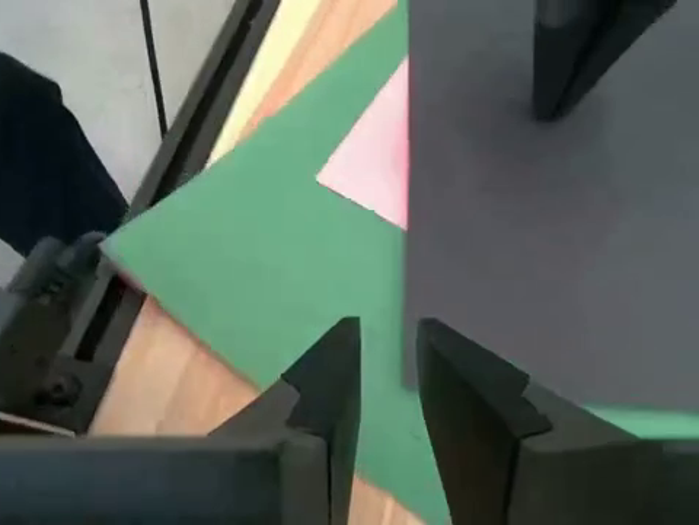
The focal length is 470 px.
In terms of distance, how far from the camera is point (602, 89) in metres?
0.22

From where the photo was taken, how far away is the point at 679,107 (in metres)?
0.22

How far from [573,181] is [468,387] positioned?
149 millimetres

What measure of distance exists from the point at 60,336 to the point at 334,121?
124 mm

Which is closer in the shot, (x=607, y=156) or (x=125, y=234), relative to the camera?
(x=125, y=234)

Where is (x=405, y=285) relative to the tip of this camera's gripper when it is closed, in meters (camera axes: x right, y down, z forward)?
(0.008, -0.011, 0.055)

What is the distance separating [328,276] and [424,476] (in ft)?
0.23

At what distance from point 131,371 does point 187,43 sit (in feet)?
3.84

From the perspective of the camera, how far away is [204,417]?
13.7 centimetres

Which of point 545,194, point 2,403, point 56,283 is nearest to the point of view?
point 2,403

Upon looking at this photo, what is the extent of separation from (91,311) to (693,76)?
280 millimetres

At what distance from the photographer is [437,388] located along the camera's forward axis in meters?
0.09

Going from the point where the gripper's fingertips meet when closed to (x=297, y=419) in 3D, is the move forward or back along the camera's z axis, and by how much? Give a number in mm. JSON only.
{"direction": "back", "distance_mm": 49}

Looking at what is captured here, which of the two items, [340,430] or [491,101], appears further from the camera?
[491,101]

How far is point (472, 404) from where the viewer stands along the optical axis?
7.2 centimetres

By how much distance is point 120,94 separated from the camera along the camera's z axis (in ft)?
3.68

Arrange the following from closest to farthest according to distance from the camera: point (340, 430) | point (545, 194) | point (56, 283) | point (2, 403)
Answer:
point (340, 430) → point (2, 403) → point (56, 283) → point (545, 194)

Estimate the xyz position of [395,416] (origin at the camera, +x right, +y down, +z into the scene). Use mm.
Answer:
(14, 47, 144)

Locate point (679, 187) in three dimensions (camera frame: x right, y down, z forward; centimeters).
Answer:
(13.9, -3.2, 19.7)

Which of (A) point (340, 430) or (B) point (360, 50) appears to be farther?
(B) point (360, 50)

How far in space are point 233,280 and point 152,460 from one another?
127 mm

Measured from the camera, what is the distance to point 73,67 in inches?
45.09

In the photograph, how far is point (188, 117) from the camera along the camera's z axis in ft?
0.59

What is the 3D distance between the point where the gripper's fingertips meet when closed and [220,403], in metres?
0.06

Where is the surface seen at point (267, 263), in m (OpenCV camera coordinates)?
(-0.028, 0.000, 0.162)

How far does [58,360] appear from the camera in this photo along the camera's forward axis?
13.3 centimetres

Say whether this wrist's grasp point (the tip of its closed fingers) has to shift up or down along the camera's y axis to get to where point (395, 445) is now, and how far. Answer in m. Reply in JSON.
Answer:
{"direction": "down", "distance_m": 0.036}
